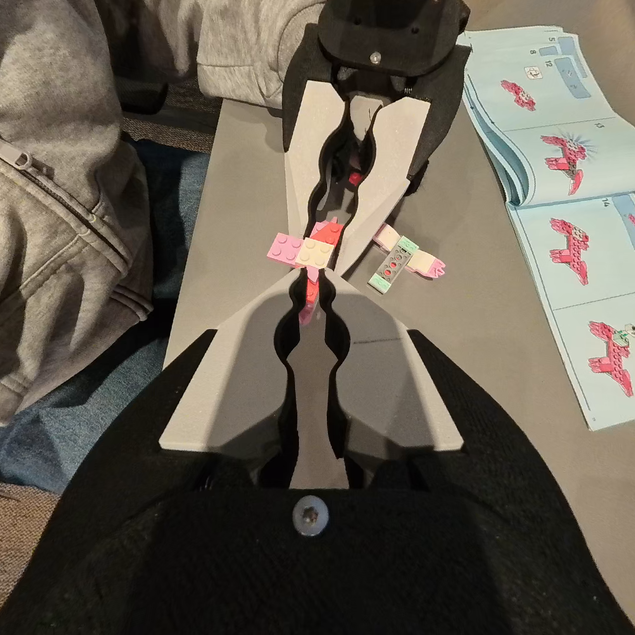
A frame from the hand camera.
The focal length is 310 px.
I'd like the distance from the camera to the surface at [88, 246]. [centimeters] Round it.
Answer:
21 cm, roughly.
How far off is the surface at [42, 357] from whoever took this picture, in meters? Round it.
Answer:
Somewhere near 0.23 m.
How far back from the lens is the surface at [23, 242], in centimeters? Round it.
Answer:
The depth is 18 cm.
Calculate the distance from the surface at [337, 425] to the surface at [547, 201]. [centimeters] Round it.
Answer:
It's about 30 cm.
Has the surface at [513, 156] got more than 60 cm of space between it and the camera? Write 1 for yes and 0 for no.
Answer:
0
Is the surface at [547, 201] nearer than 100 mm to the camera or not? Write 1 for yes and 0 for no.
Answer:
0
